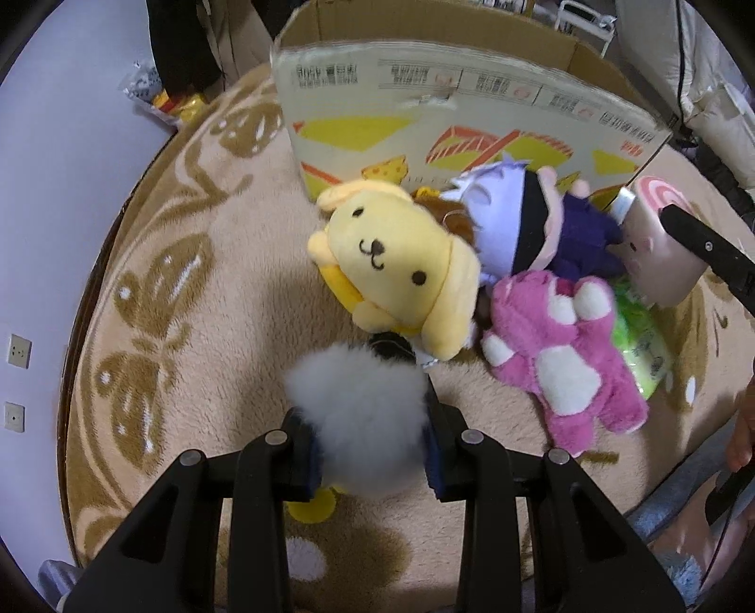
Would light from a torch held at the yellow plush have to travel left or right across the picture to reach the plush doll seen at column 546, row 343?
Right

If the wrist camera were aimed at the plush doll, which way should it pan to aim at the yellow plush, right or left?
Left

